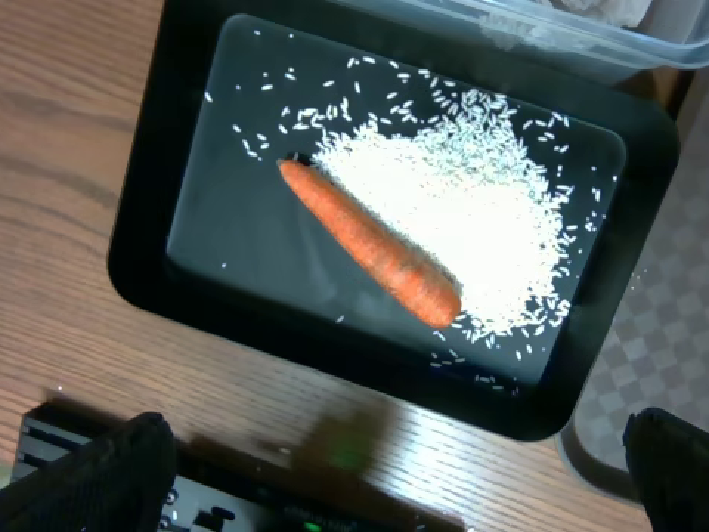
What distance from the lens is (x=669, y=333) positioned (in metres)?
0.262

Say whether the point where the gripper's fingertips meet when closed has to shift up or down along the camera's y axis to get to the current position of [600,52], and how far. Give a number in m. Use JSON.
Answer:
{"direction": "up", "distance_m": 0.121}

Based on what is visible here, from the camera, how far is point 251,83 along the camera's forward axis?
0.949 ft

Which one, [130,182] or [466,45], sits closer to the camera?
[466,45]

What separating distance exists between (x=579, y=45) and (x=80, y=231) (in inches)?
12.15

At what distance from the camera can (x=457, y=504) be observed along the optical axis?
305mm

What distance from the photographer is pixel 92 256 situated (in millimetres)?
326

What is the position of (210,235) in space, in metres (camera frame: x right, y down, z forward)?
(-0.089, -0.019, 0.308)

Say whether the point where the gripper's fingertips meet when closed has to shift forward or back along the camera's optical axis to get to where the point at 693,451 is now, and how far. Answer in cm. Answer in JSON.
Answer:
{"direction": "back", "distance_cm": 2.5}

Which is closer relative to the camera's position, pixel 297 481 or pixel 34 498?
pixel 34 498

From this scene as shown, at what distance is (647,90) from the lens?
248mm

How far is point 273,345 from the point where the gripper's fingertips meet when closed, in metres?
0.203

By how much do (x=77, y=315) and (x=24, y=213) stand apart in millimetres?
74

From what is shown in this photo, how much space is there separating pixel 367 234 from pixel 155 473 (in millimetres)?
189

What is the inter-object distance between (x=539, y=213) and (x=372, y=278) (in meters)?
0.105

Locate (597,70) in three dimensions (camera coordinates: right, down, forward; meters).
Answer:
(0.122, -0.098, 0.230)

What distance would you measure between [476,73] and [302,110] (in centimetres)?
10.2

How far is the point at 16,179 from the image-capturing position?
1.076 feet

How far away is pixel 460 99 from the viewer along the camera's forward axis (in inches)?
10.56

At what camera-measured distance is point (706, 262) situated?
0.833 feet

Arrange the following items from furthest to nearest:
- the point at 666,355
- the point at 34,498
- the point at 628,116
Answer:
the point at 666,355 > the point at 628,116 > the point at 34,498

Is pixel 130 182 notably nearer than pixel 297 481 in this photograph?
Yes

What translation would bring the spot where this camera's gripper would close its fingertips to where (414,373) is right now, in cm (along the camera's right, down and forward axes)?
(3.0, 3.2, 19.7)

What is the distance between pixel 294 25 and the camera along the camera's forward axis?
0.913 ft

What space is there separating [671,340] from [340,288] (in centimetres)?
19.8

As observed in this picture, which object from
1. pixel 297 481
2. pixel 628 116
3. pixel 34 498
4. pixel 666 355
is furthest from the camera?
pixel 297 481

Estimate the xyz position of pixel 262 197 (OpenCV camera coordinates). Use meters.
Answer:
(-0.055, -0.042, 0.298)
